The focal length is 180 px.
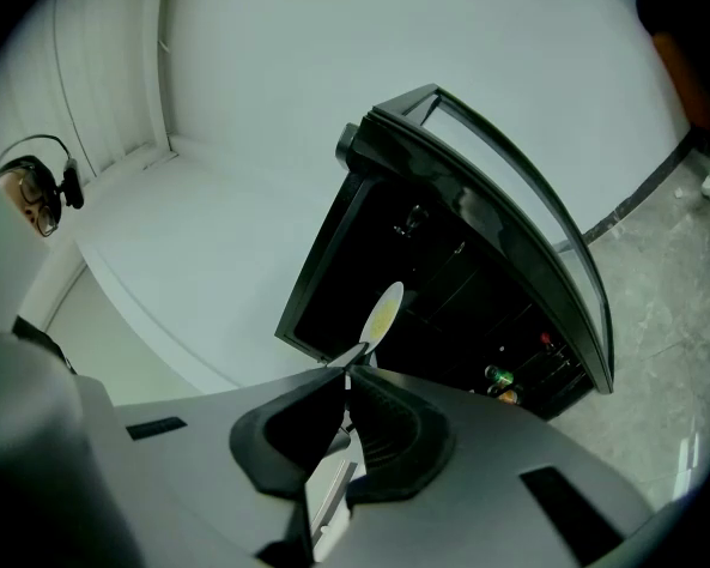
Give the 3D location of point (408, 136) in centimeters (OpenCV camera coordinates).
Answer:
(4.3, -11.7, 11.6)

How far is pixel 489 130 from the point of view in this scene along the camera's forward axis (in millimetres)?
273

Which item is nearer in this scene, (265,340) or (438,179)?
(438,179)

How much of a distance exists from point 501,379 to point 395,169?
0.698 m

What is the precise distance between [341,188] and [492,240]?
0.176 metres

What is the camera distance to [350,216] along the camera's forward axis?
0.693ft

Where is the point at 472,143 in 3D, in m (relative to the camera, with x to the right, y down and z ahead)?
(0.256, -0.302, 0.290)

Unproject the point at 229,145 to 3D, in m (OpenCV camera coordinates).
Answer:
(-0.753, -0.826, 0.783)

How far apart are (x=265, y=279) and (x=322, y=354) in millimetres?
563

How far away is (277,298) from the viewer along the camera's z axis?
75.5 centimetres

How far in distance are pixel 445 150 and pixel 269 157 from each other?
1.035 meters

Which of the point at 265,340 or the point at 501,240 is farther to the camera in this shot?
the point at 265,340

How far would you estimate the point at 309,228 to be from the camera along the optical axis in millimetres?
984

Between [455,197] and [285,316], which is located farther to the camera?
[285,316]

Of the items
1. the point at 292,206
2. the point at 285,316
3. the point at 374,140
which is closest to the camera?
the point at 374,140

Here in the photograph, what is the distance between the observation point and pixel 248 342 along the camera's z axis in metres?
0.637

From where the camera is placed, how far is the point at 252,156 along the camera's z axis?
811 mm

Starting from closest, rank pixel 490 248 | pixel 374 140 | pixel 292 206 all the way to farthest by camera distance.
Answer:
pixel 374 140, pixel 490 248, pixel 292 206

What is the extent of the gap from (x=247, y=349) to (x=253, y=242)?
1.686 ft

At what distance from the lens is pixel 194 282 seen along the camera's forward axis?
0.642m

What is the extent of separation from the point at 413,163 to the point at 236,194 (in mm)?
1187

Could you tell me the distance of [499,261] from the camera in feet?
0.648

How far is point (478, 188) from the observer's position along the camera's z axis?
0.128 m
